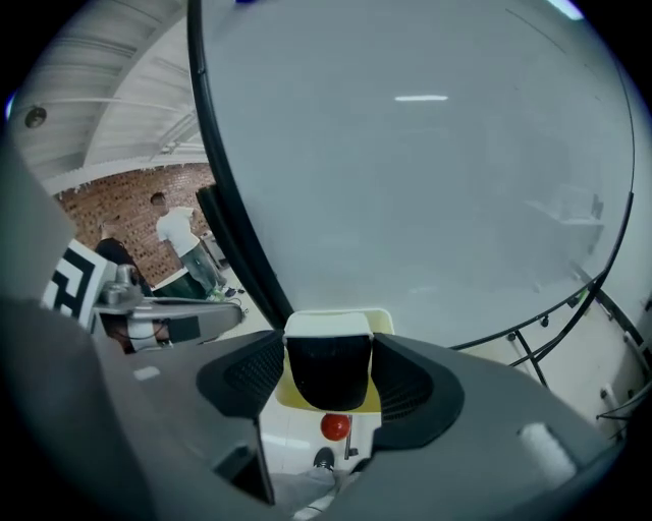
How far do you reckon the eraser at [328, 361] is from pixel [326, 204]? In centimeters, please.
10.7 centimetres
As seen in the photo, which lies farther from the camera: pixel [238, 206] or the eraser at [328, 361]?
pixel [238, 206]
between pixel [268, 128] and pixel [229, 310] which is further from camera
pixel [229, 310]
How far from the camera would you say pixel [453, 181] is? In centimeters, please.
8.5 centimetres
